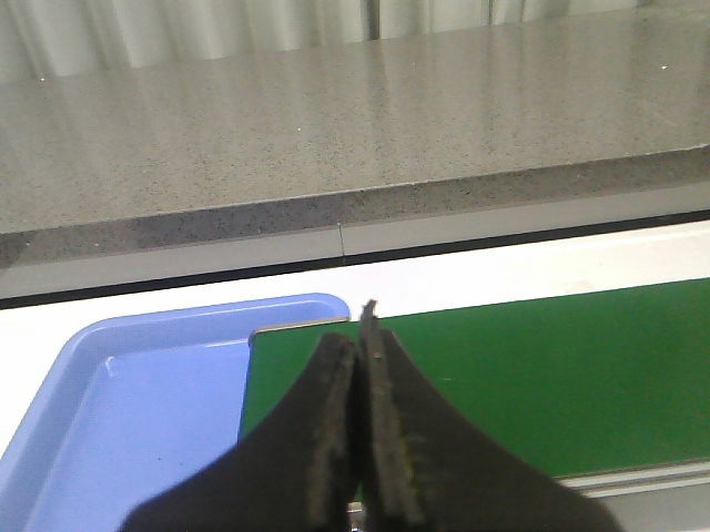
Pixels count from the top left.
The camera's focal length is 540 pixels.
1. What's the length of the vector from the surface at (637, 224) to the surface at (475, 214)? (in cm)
18.7
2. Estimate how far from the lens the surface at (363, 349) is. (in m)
0.109
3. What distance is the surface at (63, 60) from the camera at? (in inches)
43.2
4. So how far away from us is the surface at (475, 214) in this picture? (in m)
0.588
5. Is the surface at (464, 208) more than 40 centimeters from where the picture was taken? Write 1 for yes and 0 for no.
1
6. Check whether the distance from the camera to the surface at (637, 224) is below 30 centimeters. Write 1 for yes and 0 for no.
0
